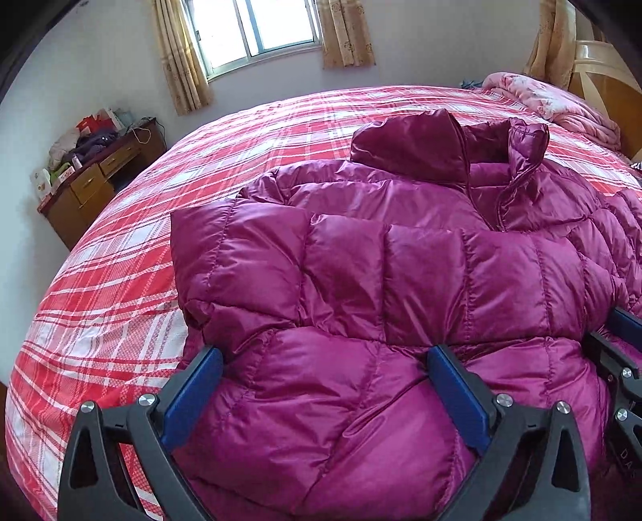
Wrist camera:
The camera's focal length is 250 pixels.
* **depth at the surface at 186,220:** 127 millimeters
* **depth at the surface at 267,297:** 106 millimeters
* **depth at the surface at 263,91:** 1442 millimeters
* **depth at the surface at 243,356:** 96 millimeters
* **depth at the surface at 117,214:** 351 millimeters
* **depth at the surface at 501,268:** 96 millimeters
